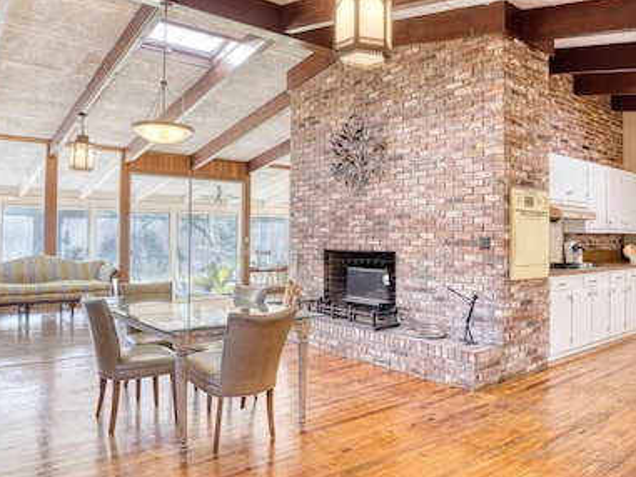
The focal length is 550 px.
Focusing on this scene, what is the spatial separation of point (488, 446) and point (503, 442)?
12cm

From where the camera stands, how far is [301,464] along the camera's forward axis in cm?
309

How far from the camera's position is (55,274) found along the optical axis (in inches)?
344

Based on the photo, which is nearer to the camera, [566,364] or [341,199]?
[566,364]

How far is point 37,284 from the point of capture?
8311 mm

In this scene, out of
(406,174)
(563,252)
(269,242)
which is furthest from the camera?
(269,242)

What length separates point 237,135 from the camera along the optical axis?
9363 mm

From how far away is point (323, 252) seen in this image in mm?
6673

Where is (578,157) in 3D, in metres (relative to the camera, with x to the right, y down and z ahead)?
(3.31, -1.03, 6.79)

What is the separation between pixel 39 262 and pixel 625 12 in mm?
8277

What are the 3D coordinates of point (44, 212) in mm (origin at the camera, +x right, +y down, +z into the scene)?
(-4493, -431, 9468)

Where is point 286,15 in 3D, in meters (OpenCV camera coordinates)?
(-0.28, -2.06, 5.11)

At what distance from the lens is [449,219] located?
16.8 ft

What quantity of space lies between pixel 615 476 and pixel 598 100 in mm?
5827

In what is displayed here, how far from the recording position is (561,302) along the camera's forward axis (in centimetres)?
546

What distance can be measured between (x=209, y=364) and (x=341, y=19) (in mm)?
2129

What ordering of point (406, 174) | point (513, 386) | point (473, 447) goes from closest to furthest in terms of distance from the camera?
point (473, 447), point (513, 386), point (406, 174)

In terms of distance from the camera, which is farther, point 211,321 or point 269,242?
point 269,242

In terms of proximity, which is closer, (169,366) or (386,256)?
(169,366)

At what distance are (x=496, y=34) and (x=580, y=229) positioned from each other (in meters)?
3.07

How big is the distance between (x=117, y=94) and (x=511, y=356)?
6316 millimetres

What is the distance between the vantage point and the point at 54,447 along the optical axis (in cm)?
341

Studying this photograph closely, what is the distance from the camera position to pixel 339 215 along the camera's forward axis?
6.42m
